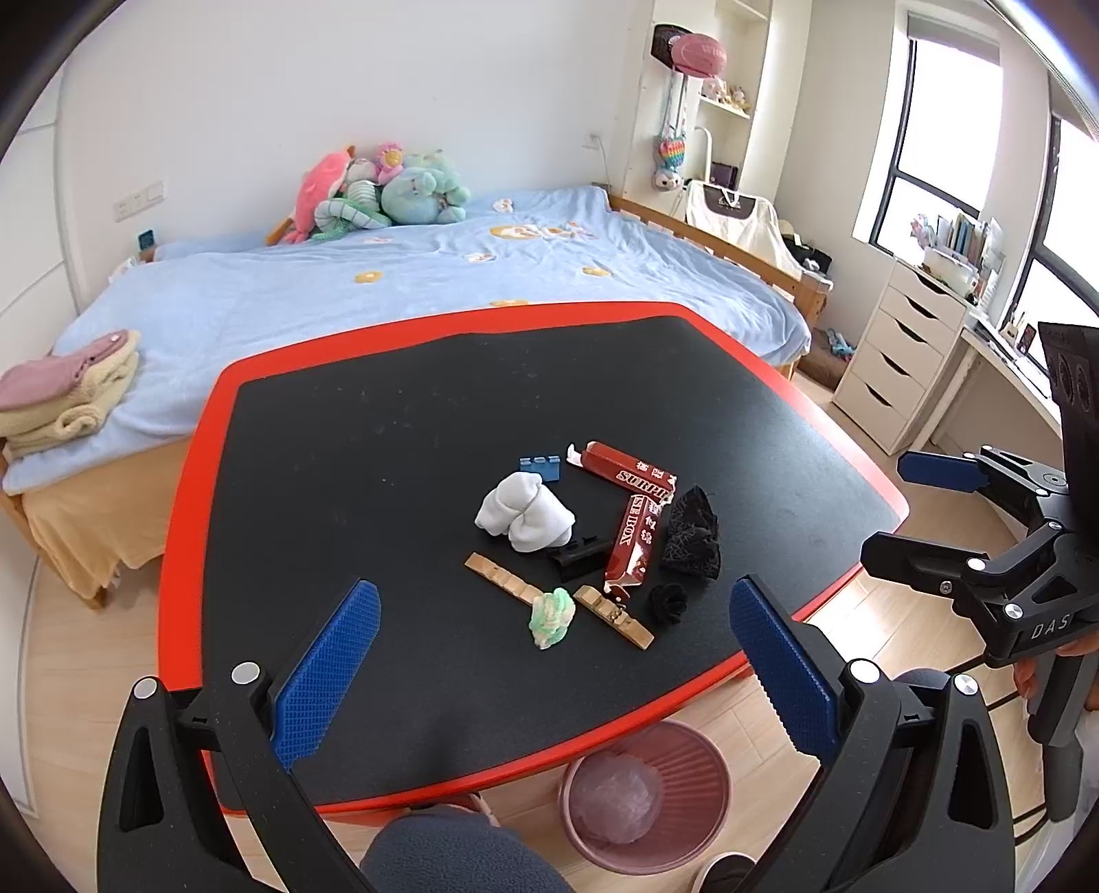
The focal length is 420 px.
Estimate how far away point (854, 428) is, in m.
1.353
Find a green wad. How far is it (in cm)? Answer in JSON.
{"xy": [551, 619], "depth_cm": 24.1}
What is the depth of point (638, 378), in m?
0.473
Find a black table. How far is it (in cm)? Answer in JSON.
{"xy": [193, 495], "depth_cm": 27.8}
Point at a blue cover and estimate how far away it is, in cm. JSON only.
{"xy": [413, 289], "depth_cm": 75.3}
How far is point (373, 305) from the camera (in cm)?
69.1
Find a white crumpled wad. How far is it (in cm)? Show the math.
Position in the image: (526, 512)
Edges: (495, 487), (556, 547)
Span in the image = √((556 - 495)² + (547 - 487)²) = 86 px
Physical span ≈ 5.7 cm
Depth = focal length × physical span / span in the image = 420 × 5.7 / 86 = 27.8 cm
